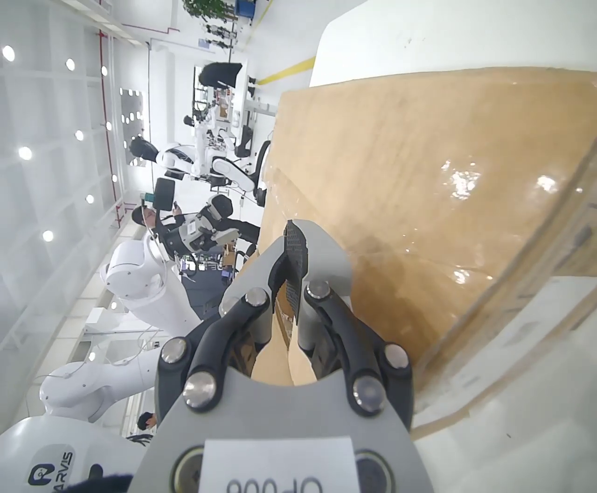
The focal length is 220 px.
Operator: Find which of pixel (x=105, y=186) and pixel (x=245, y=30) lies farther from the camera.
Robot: pixel (x=105, y=186)
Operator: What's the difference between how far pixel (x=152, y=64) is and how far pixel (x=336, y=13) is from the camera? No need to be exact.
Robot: 424 cm
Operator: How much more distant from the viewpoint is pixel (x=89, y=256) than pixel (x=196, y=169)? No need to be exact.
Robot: 415 cm
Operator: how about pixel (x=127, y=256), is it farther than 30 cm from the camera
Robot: yes
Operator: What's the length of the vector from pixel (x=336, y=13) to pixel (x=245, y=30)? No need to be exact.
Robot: 527 cm
